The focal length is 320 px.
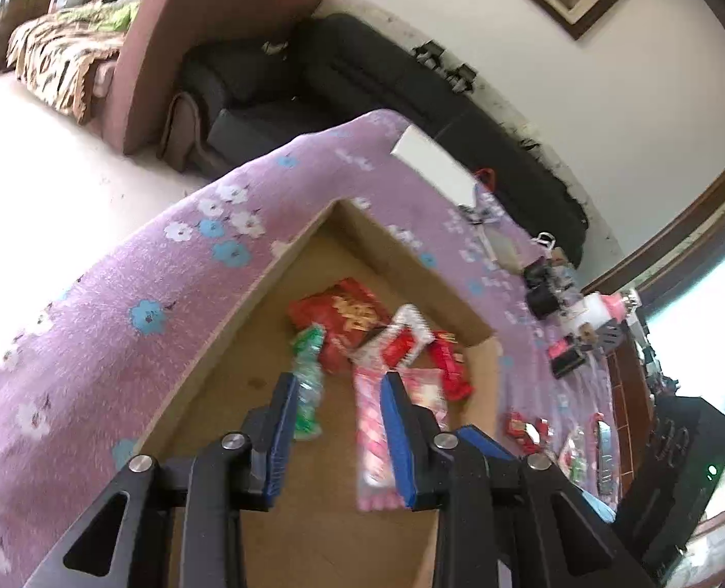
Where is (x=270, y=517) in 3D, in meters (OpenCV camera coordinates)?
(-0.047, 0.121, 0.134)

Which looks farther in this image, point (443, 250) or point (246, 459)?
point (443, 250)

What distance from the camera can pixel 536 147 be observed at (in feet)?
4.48

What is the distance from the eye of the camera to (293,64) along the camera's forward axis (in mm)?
1163

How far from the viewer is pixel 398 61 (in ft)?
3.86

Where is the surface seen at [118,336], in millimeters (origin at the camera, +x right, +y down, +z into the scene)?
(-129, 22, 129)

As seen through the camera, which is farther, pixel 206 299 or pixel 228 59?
pixel 228 59

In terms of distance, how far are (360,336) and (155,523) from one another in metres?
0.17

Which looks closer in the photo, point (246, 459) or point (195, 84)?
point (246, 459)

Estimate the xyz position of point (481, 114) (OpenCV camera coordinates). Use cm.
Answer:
(59.2, -86.7, 127.9)

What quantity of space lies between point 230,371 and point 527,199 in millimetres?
1622

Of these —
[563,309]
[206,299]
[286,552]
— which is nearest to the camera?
[286,552]

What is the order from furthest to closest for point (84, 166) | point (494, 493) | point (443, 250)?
point (84, 166), point (443, 250), point (494, 493)

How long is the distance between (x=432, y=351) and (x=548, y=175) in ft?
5.31

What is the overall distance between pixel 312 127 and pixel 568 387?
3.997ft

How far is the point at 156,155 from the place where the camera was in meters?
1.06

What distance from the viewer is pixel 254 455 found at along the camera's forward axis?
0.07 metres

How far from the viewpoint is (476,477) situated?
0.06 m

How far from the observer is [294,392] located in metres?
0.10

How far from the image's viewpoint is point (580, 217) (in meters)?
1.44

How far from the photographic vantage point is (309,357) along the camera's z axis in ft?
0.61

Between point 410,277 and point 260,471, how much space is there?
237 mm

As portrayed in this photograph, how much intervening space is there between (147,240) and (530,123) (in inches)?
70.46
